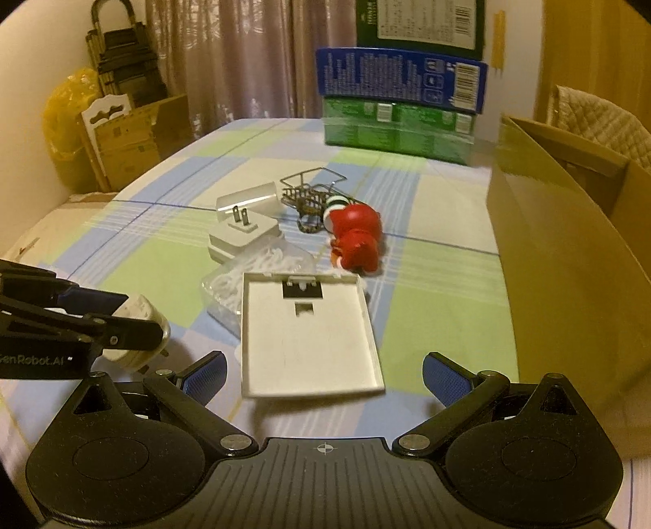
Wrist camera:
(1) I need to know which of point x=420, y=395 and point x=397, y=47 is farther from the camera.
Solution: point x=397, y=47
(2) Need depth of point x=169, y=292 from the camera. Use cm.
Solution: 26.0
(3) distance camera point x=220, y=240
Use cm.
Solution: 27.4
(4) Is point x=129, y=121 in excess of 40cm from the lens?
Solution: Yes
